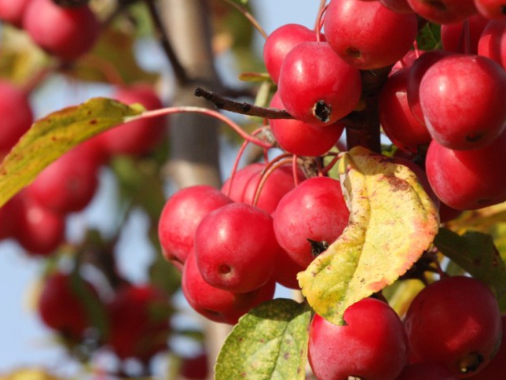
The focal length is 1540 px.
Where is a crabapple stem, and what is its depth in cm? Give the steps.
Location: (206, 113)
Endpoints: (134, 116), (272, 145)
Apparent span = √((272 - 134)² + (145 - 116)²) = 141 px
Physical span ≈ 3.7 cm
Distance = focal length × physical span / apparent span = 1540 × 3.7 / 141 = 40.4 cm
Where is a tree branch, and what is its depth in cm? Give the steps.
Location: (241, 105)
Endpoints: (194, 94), (290, 117)
Apparent span = √((290 - 194)² + (117 - 94)²) = 99 px
Physical span ≈ 2.2 cm
Distance = focal length × physical span / apparent span = 1540 × 2.2 / 99 = 34.2 cm
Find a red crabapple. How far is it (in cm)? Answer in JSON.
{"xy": [477, 171], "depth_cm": 34.4}
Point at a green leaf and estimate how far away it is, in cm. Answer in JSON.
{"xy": [35, 161], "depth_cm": 40.9}
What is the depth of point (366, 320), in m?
0.360
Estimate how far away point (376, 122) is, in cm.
37.5
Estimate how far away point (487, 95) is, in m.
0.329
